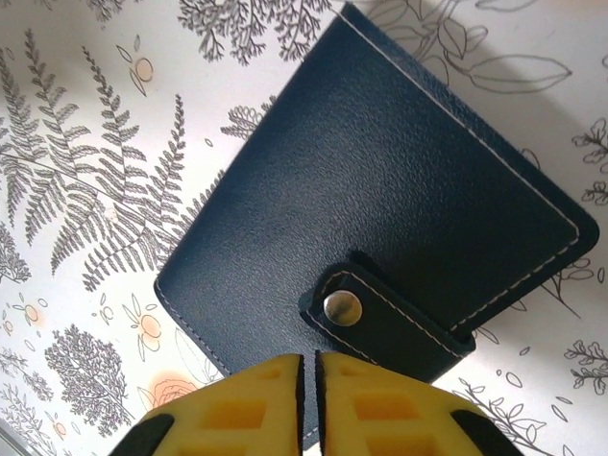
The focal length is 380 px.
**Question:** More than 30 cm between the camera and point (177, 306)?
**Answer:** no

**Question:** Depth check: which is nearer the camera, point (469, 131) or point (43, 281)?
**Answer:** That's point (469, 131).

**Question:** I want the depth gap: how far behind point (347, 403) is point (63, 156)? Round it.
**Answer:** It's 9 cm farther away.

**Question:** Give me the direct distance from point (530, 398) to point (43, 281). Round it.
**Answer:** Roughly 20 cm.

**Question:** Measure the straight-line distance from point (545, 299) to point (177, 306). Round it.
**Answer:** About 11 cm apart.

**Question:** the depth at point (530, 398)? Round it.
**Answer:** Its depth is about 10 cm.

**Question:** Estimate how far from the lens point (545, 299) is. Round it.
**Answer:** Close to 10 cm.

